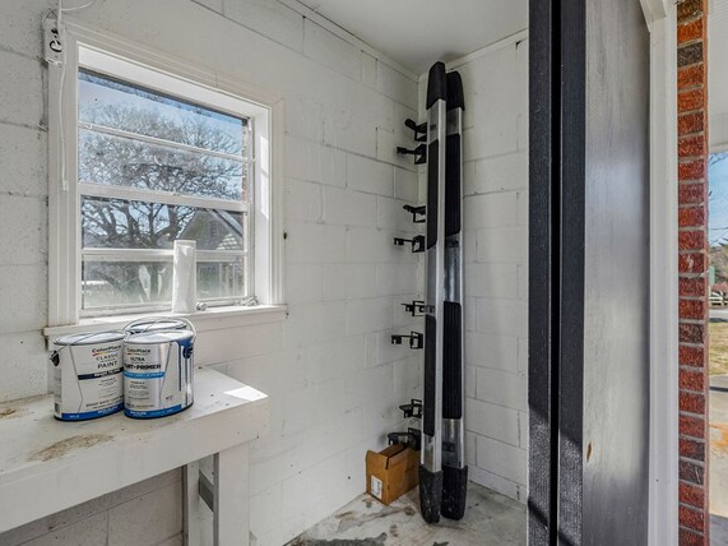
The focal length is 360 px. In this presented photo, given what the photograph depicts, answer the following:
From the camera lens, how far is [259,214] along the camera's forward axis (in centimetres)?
174

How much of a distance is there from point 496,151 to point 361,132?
2.66ft

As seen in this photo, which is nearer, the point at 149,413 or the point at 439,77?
the point at 149,413

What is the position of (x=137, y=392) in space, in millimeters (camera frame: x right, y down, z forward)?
(-606, 318, 963)

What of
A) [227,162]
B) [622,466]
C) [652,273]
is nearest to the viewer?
[622,466]

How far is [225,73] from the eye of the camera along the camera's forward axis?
1528 mm

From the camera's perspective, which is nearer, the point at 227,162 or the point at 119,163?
the point at 119,163

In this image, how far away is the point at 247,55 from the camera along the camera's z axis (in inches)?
63.2

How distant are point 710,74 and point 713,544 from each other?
10.6 ft

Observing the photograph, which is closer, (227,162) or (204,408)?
(204,408)

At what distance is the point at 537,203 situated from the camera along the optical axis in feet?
1.63

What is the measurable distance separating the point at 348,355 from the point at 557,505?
1.61 meters

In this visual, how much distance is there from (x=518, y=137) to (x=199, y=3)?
1.69m

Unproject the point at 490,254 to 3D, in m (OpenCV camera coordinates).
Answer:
(0.76, -0.11, 2.17)

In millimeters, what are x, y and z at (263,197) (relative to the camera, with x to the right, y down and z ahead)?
(-481, -363, 1721)

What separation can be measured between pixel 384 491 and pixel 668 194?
1.95 metres

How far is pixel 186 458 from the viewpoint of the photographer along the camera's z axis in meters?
0.96

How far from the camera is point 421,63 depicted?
232 centimetres

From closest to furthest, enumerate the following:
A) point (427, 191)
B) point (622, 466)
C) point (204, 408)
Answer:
1. point (622, 466)
2. point (204, 408)
3. point (427, 191)

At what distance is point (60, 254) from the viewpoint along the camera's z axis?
1.16 meters

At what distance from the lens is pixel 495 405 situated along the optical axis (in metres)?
2.15

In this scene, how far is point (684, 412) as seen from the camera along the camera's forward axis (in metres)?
1.38

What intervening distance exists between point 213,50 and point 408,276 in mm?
1633
